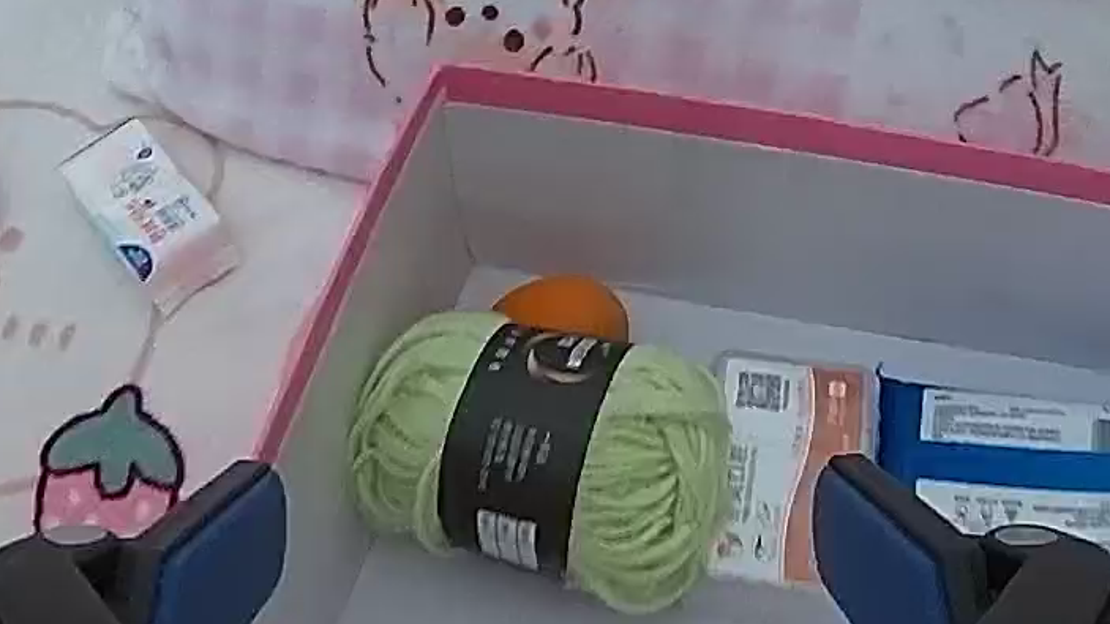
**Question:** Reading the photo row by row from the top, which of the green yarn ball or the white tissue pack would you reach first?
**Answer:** The white tissue pack.

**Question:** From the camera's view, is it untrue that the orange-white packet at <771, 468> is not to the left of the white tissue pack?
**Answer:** No.

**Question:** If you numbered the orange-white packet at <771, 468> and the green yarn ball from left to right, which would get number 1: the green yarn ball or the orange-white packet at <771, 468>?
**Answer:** The green yarn ball.

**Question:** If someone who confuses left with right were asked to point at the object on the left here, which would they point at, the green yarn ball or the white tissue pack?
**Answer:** The green yarn ball.

